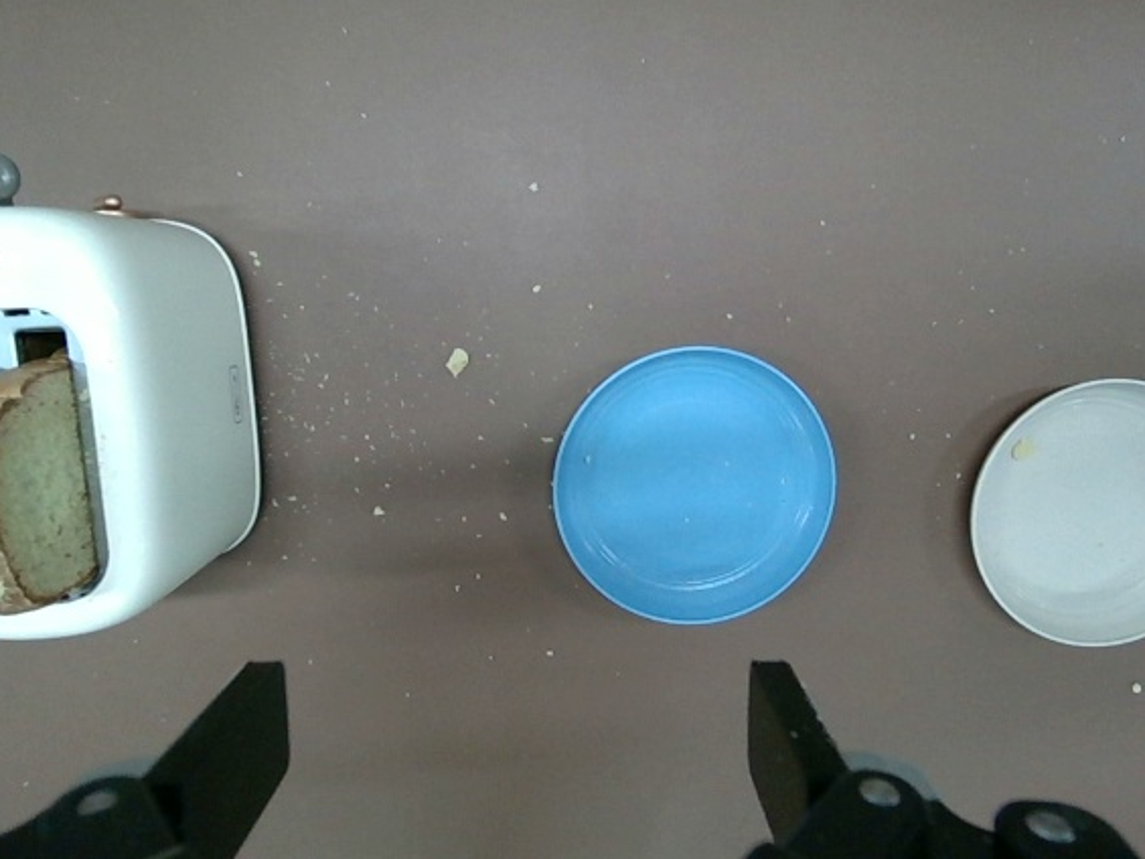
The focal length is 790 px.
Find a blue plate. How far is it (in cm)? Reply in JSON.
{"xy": [696, 483], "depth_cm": 56.4}
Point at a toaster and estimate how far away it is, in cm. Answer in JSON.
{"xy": [114, 286], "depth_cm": 38.9}
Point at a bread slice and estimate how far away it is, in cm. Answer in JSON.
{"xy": [17, 503], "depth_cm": 33.8}
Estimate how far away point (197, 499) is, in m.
0.446
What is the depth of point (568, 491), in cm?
55.3
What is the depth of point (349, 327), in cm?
54.7
